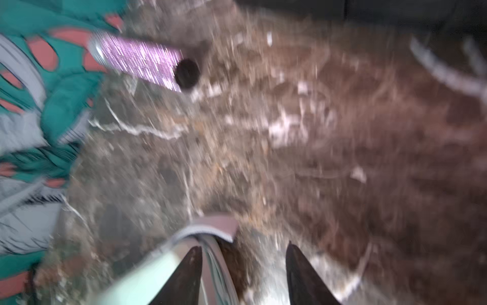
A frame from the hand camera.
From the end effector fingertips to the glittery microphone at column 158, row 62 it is 20.4 cm.
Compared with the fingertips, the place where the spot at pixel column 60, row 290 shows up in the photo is lower.
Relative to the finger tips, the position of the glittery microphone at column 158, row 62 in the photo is higher.
